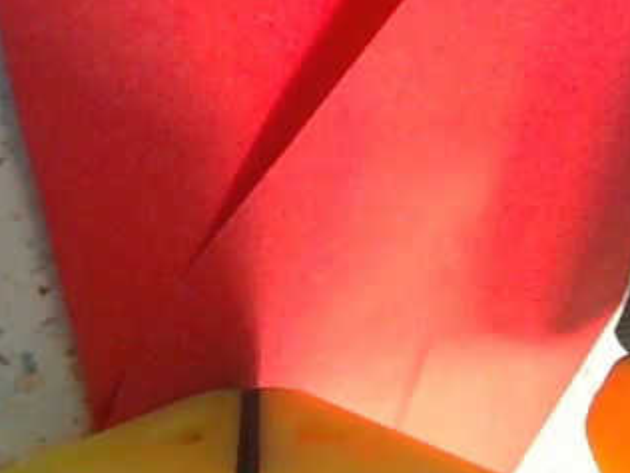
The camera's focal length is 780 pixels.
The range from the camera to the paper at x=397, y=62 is 8.2 centimeters.
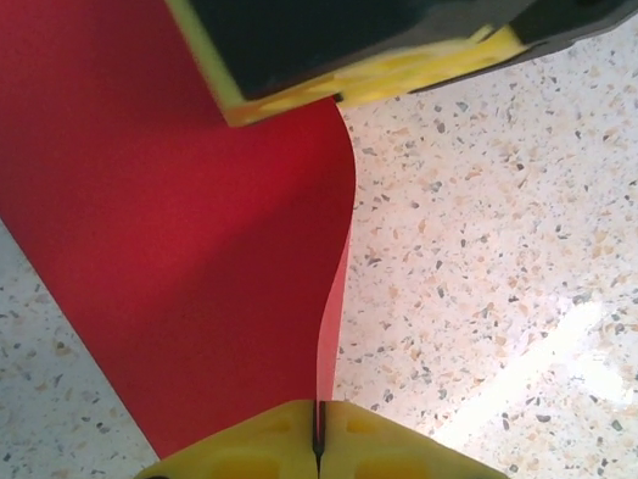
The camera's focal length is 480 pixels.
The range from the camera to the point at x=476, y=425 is 13.8 centimeters.
